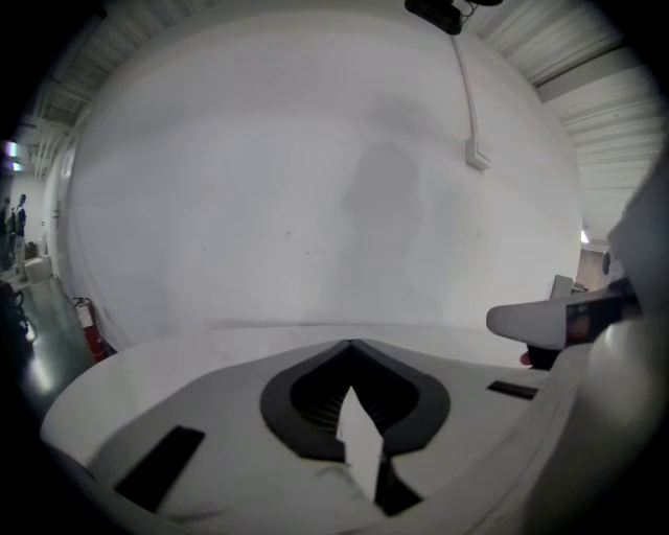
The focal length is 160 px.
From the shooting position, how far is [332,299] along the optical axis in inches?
15.40

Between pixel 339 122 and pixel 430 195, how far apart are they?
0.31 metres

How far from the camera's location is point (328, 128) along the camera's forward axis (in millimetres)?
322

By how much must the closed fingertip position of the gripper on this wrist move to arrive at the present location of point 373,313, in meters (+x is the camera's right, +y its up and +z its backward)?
(0.085, -0.076, -0.296)

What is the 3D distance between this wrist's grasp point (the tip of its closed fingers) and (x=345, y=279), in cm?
27.9

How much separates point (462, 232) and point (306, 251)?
445 millimetres

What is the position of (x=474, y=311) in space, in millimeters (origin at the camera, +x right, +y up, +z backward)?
(461, -158, -429)

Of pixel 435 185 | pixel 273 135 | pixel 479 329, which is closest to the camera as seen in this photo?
pixel 273 135

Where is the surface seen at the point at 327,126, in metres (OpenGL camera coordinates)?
(-0.028, 0.352, -0.321)

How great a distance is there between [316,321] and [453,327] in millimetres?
439

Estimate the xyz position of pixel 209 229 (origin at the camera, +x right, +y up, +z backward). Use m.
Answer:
(-0.338, 0.096, -0.339)

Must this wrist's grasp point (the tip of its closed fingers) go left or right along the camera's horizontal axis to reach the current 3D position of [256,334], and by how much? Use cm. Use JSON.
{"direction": "left", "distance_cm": 18.6}

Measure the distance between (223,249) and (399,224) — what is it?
457 mm

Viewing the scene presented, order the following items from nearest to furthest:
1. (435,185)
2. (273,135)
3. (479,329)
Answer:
1. (273,135)
2. (435,185)
3. (479,329)

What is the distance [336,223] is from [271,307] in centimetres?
26.8

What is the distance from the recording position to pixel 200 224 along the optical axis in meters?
0.33

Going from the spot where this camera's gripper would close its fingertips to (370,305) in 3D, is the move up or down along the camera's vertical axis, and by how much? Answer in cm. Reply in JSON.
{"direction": "down", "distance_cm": 5.2}

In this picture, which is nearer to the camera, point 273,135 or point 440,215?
point 273,135

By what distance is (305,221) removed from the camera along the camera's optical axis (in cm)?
36.0

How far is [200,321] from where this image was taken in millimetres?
367

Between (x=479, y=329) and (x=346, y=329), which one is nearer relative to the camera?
(x=346, y=329)

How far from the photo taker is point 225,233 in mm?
345

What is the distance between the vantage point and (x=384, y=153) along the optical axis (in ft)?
1.12

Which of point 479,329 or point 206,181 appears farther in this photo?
point 479,329

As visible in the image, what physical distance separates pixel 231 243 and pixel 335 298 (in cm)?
29.8

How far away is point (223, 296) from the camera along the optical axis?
0.36m

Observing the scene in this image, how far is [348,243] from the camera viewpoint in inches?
14.83
